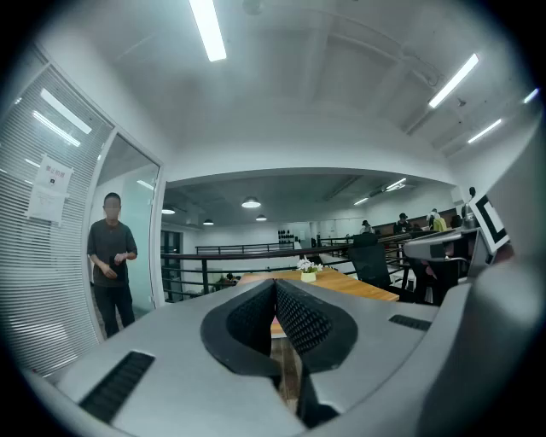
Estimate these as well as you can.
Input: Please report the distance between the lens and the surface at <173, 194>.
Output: approximately 474.1 cm
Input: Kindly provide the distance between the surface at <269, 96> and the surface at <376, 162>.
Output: approximately 256.0 cm
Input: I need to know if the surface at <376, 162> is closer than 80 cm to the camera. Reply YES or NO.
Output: NO
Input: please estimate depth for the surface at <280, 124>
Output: approximately 208.0 cm
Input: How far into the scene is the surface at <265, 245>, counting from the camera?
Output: approximately 783.1 cm
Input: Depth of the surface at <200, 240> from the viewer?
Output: approximately 766.3 cm
